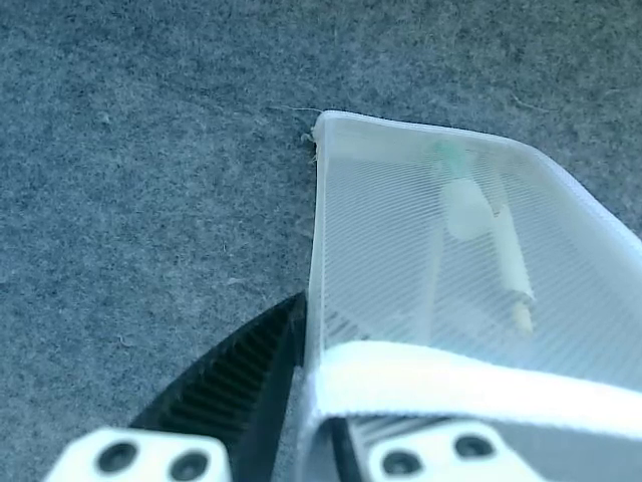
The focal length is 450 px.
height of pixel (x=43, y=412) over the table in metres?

approx. 0.000 m

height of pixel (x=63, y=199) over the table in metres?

approx. 0.000 m

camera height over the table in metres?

approx. 0.276 m

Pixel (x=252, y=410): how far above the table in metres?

approx. 0.187 m

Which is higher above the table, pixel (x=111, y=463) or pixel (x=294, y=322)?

pixel (x=111, y=463)

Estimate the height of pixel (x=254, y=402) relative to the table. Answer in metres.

approx. 0.185 m

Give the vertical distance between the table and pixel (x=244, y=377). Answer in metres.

approx. 0.178 m

